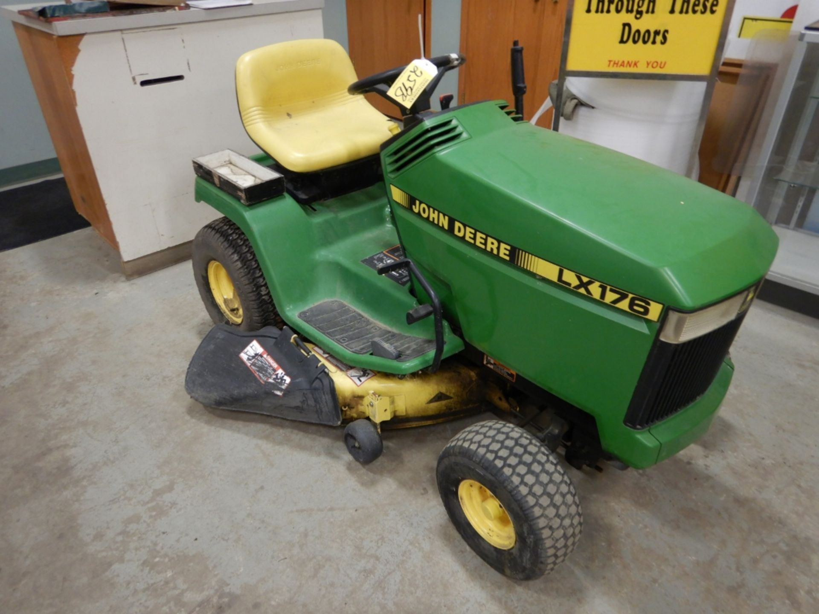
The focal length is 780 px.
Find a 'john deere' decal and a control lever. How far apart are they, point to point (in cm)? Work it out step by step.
'john deere' decal: at (532, 261), depth ≈ 161.7 cm
Control lever: at (422, 308), depth ≈ 184.0 cm
Offset across the image ≈ 24.2 cm
Depth offset = 184.0 - 161.7 = 22.3 cm
Total distance = √(offset across the image² + depth offset²) = √(24.2² + 22.3²) = 32.9 cm
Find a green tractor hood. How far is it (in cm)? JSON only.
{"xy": [590, 207], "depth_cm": 157.1}
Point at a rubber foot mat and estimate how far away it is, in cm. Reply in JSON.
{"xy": [361, 331], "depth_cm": 204.7}
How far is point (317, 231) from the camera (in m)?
2.181
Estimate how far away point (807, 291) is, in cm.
265.4
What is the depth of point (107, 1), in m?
2.638
